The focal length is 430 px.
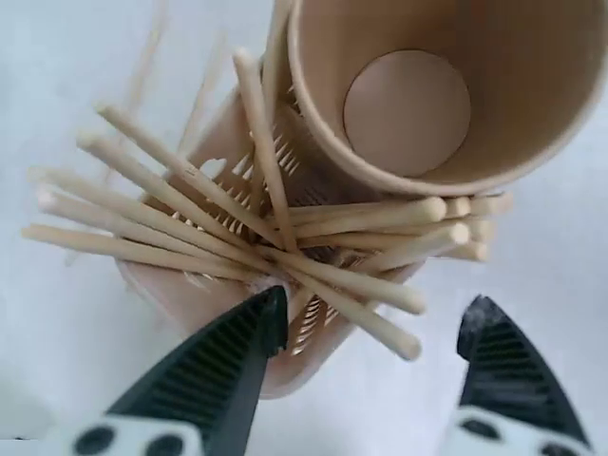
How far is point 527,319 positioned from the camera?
0.274 metres

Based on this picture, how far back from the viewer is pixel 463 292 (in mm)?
276

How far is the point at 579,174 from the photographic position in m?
0.270

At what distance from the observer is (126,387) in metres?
0.294

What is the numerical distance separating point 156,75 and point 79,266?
0.459 ft

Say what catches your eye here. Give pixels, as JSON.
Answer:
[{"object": "basket", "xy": [170, 285]}, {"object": "cup", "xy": [408, 105]}]

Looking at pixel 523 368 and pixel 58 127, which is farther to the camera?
pixel 58 127

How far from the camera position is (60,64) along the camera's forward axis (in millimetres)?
293

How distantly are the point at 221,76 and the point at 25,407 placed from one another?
267mm

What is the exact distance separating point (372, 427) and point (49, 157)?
0.284 meters

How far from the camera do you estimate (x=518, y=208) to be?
27.2 centimetres

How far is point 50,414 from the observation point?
29.8 centimetres

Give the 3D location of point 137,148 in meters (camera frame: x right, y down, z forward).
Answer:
(-0.119, -0.054, 0.290)

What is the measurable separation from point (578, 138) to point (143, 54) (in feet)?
0.940

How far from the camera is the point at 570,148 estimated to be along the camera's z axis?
270 millimetres

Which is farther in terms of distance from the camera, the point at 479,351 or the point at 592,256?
the point at 592,256

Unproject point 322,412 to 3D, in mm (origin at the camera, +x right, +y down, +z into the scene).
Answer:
(6, 123, 286)
